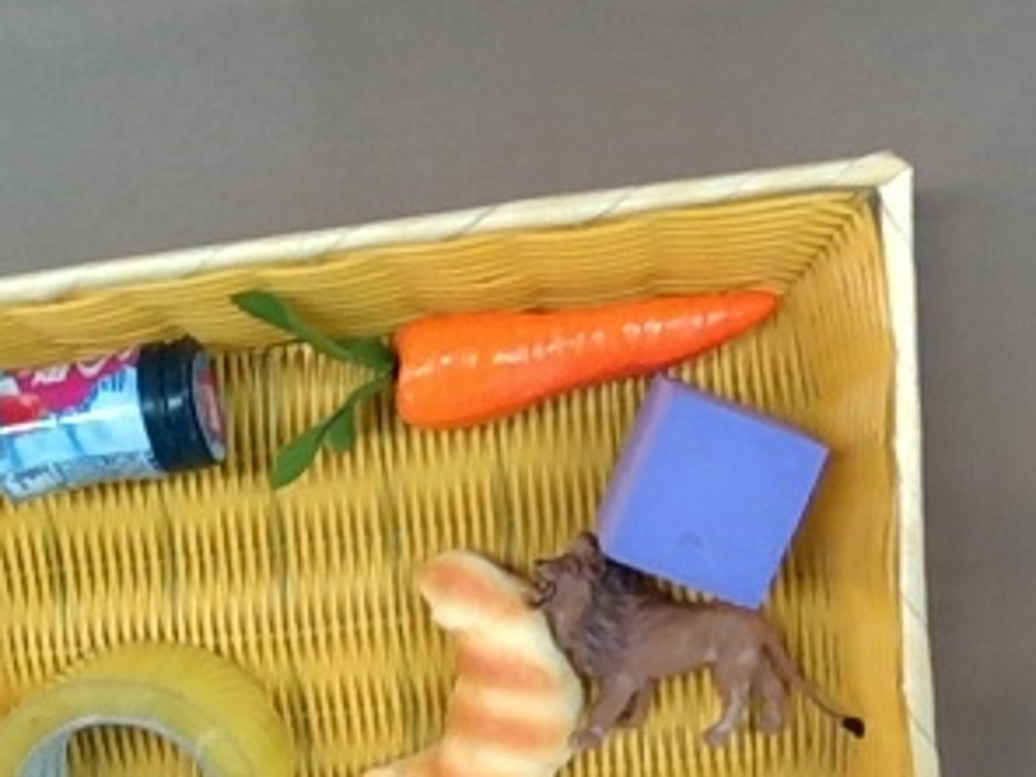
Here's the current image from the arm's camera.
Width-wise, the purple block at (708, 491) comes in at 6.5 centimeters.
